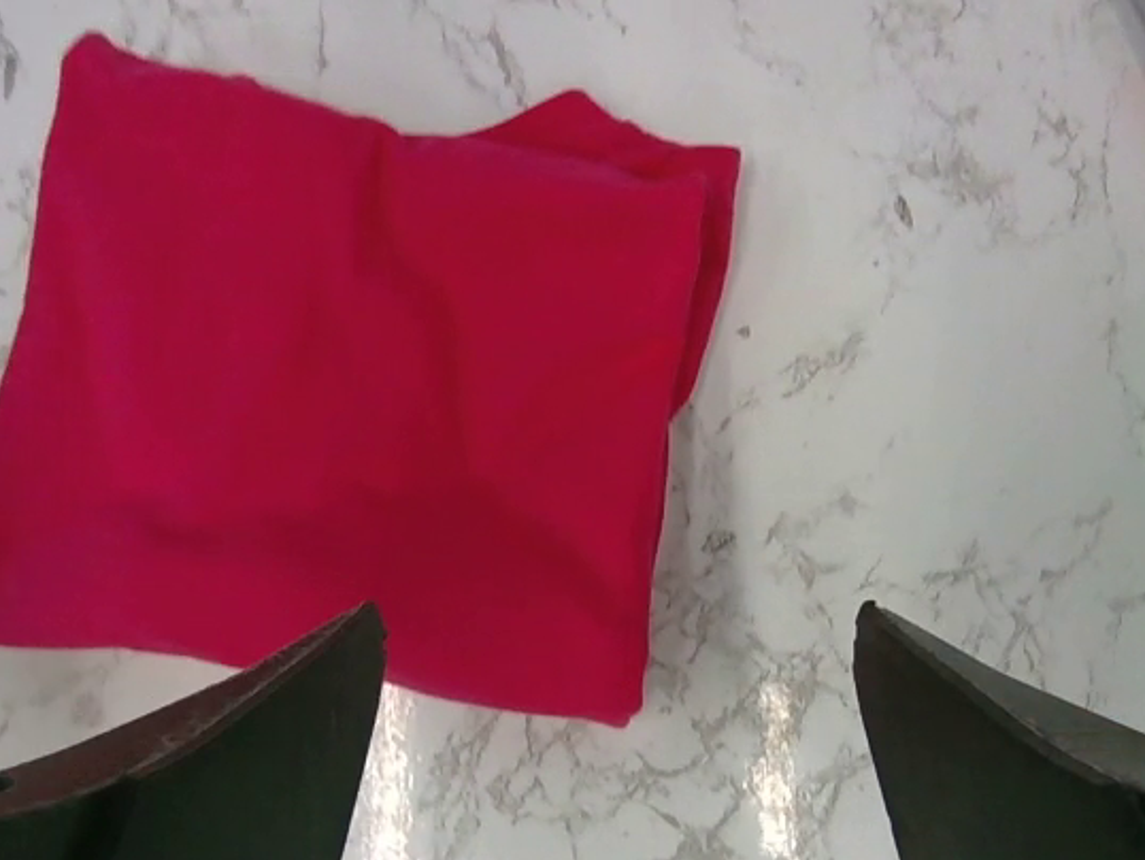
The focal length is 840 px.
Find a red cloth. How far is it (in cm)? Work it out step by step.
Pixel: (339, 362)
Endpoints: (17, 334), (670, 418)
Size in the image = sqrt((670 - 17)**2 + (418 - 334)**2) = 658 px
True size ~ 23.7 cm
Distance = focal length * true size / size in the image = 840 * 23.7 / 658 = 30.3 cm
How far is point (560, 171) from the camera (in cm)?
29.3
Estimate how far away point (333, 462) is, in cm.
29.0
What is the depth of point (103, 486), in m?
0.29
